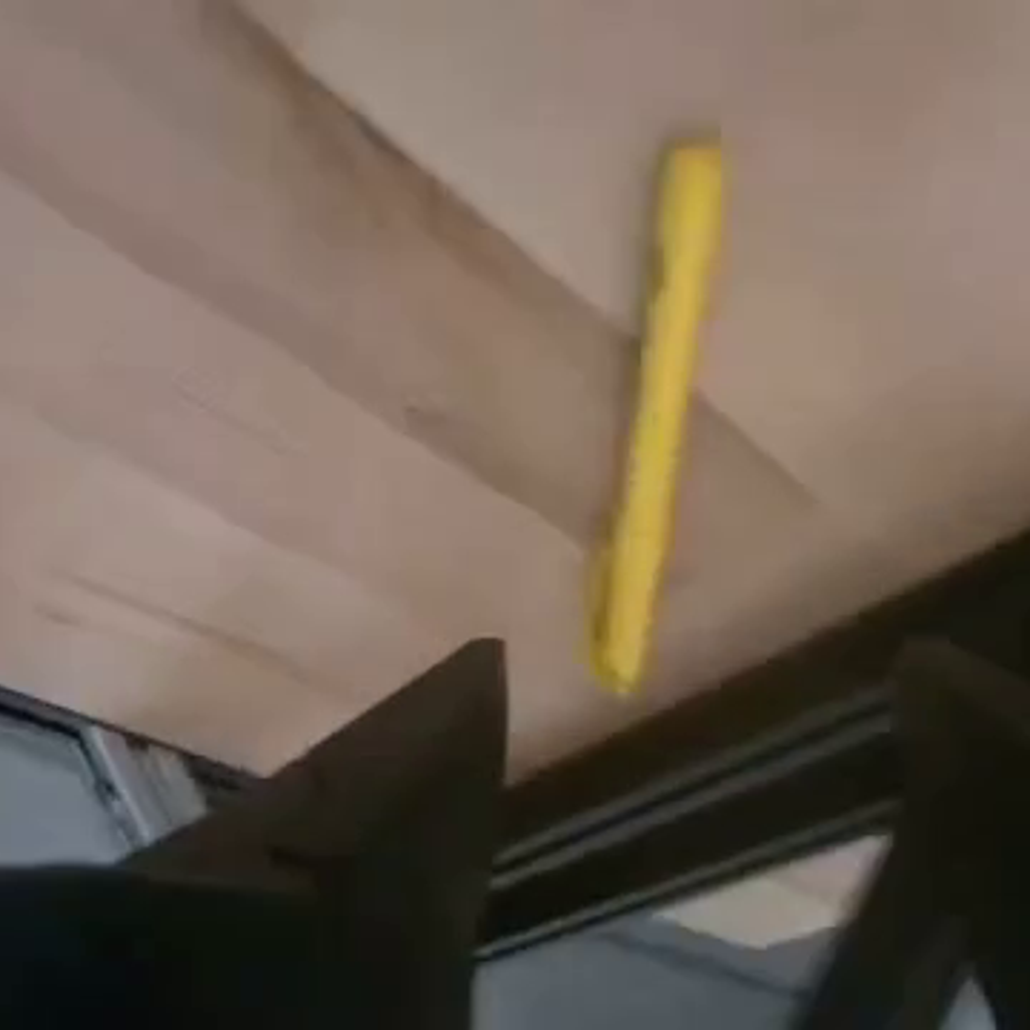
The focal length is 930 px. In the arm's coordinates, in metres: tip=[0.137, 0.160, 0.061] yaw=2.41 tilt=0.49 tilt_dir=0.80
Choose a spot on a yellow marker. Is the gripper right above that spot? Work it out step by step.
Yellow marker: pixel (656, 404)
Where the gripper would land: (694, 336)
Gap right in the image ≈ -0.006 m
Gap up in the image ≈ -0.013 m
Image right, in the arm's axes = (cos(yaw), sin(yaw)) = (cos(2.41), sin(2.41)) = (-0.744, 0.668)
Image up, in the arm's axes = (-sin(yaw), cos(yaw)) = (-0.668, -0.744)
Move = gap right × image right + gap up × image up = -0.006 × (-0.744, 0.668) + (-0.013) × (-0.668, -0.744) = (0.013, 0.006) m
New position = tip + move = (0.137, 0.160) + (0.013, 0.006) = (0.150, 0.166) m
Length of the move = √(0.013² + 0.006²) = 0.014 m
Lined up (within 0.02 m)? 0.014 < 0.02, so yes
